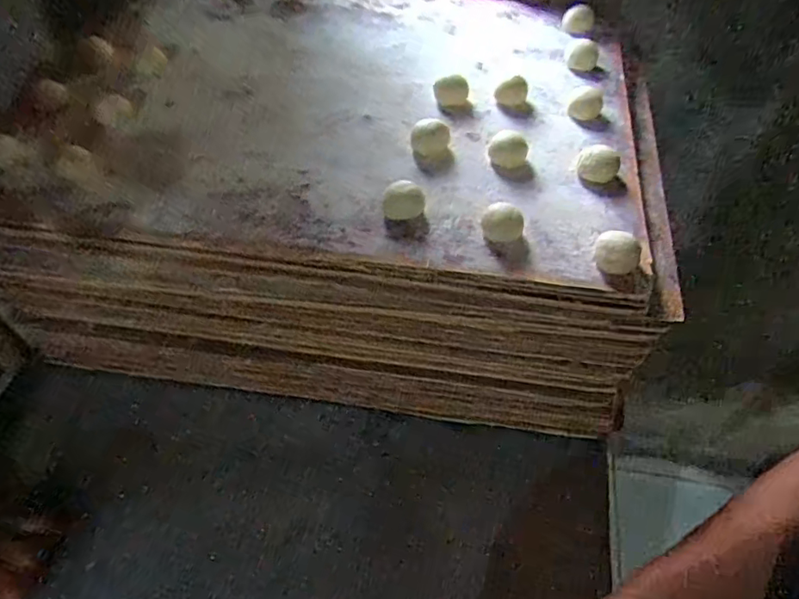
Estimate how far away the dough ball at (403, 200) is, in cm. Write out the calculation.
Edge pixels: (381, 200), (426, 200)
Physical size ≈ 3.4 cm
Size in pixels = 426 - 381 = 45 px
Focal length ≈ 550 px
Depth = focal length × physical size / size in pixels = 550 × 3.4 / 45 = 41.6 cm
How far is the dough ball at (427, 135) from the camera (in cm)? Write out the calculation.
Edge pixels: (410, 137), (450, 137)
Physical size ≈ 3.6 cm
Size in pixels = 450 - 410 = 40 px
Depth = focal length × physical size / size in pixels = 550 × 3.6 / 40 = 49.5 cm
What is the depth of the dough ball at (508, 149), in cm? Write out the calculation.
Edge pixels: (487, 149), (528, 149)
Physical size ≈ 3.6 cm
Size in pixels = 528 - 487 = 41 px
Depth = focal length × physical size / size in pixels = 550 × 3.6 / 41 = 48.3 cm
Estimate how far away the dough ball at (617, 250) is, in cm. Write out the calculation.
Edge pixels: (594, 253), (641, 253)
Physical size ≈ 3.4 cm
Size in pixels = 641 - 594 = 47 px
Depth = focal length × physical size / size in pixels = 550 × 3.4 / 47 = 39.8 cm
